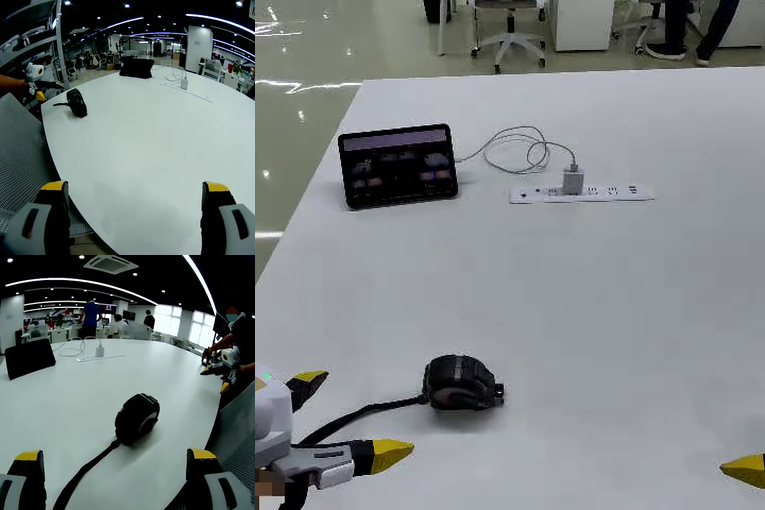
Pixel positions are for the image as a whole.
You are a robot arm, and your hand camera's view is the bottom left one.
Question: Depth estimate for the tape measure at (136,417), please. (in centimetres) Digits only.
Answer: 18.5

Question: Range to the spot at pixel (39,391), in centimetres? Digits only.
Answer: 29.6

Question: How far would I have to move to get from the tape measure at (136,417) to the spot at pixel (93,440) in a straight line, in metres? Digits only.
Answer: 0.096

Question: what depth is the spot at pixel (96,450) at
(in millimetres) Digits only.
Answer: 183

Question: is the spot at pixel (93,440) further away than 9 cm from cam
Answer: Yes

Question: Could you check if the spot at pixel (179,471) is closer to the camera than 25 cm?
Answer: Yes

